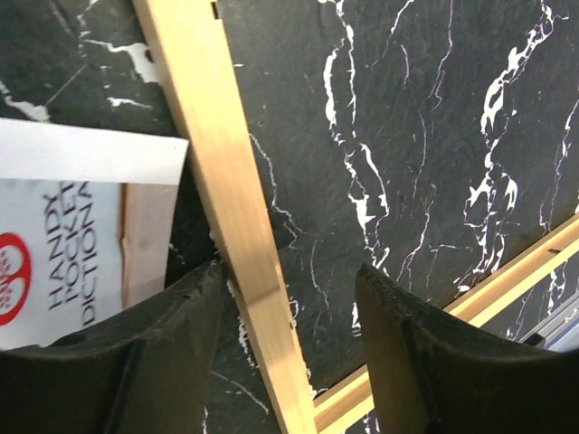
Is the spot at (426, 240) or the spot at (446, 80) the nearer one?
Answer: spot at (446, 80)
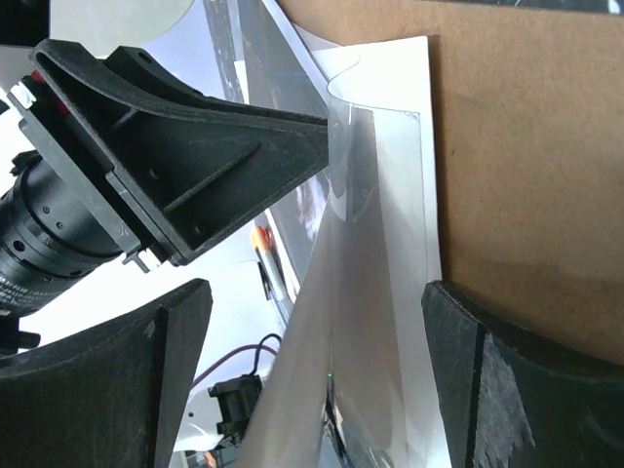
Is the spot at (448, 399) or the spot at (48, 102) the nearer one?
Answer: spot at (448, 399)
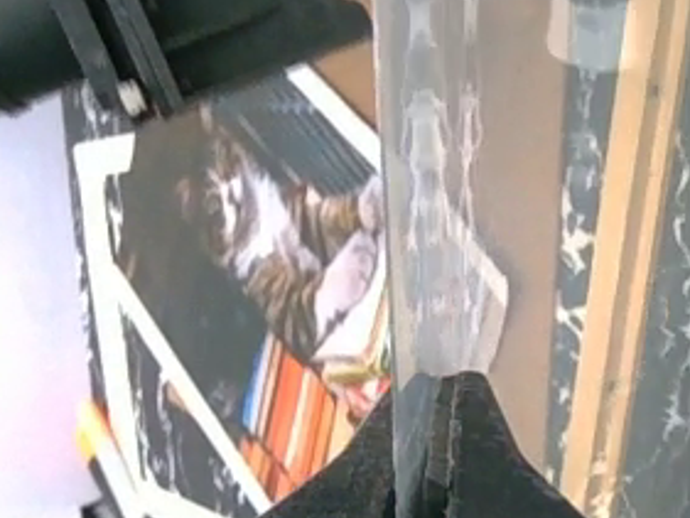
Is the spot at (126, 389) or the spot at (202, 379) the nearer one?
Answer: spot at (202, 379)
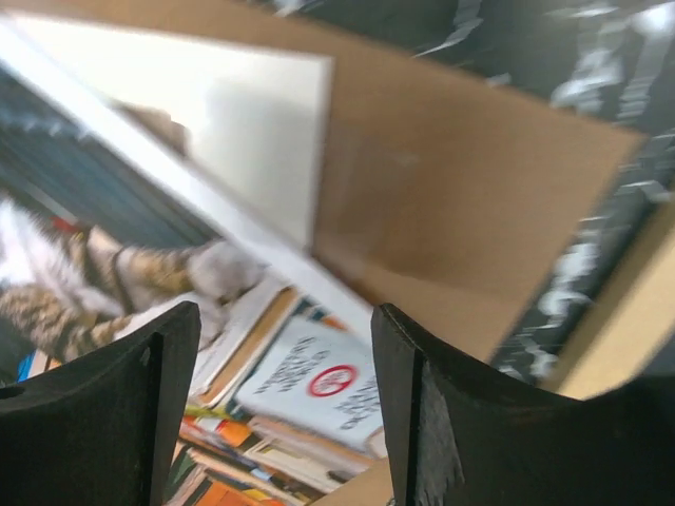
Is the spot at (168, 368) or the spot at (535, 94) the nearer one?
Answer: spot at (168, 368)
